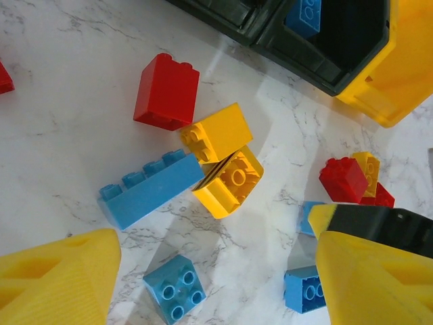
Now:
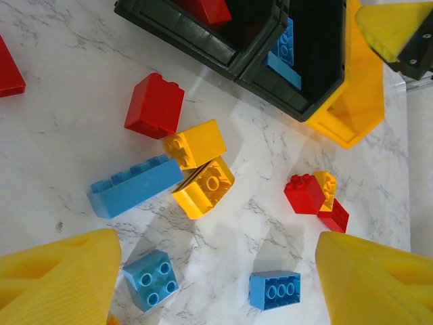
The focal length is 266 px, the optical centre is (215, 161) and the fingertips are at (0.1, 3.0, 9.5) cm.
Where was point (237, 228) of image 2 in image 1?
[268, 223]
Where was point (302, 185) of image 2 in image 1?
[340, 169]
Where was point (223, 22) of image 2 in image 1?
out of view
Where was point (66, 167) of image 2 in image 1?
[71, 172]
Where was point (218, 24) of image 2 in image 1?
out of view
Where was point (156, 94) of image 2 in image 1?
[165, 79]
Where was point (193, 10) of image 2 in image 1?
out of view
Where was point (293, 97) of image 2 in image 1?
[324, 66]
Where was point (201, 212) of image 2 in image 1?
[227, 211]
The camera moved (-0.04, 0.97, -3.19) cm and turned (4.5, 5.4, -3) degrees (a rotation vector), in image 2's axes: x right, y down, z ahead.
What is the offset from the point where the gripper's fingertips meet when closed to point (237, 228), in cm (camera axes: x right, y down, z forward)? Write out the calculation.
Same point in image 1: (268, 223)
Lens distortion: small
With the camera's turn undone = (268, 223) rotated by (-4.5, -5.4, 3) degrees = (239, 247)
Disparity in y = 247 - 228 = 19 px
Pixels from centre = 247 - 161 = 86 px
Depth = (focal length × move down - pixels from centre × move ahead) / disparity = (266 × 0.97 - 86 × (-3.19)) / 19 = (258.02 - (-274.34)) / 19 = 532.36 / 19 = 28.0 cm
Right of the camera = (x - centre x) × depth / focal length = (237 - 215) × 28.0 / 266 = 2.3 cm
Down from the camera = (y - centre y) × depth / focal length = (228 - 161) × 28.0 / 266 = 7.1 cm
From the fingertips = (right, down, depth) - fingertips = (2.3, 7.1, 28.0) - (0.1, 3.0, 9.5) = (2.2, 4.1, 18.5) cm
Would the fingertips close on that exact spot? no
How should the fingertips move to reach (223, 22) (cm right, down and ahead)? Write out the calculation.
Same point in image 1: out of view, so can't triangulate
Depth by eye ≈ 25.3 cm
Right of the camera ≈ 0.8 cm
Down from the camera ≈ -13.4 cm
From the fingertips = (right, down, depth) - fingertips = (0.8, -13.4, 25.3) - (0.1, 3.0, 9.5) = (0.7, -16.4, 15.8) cm
Would the fingertips close on that exact spot? no
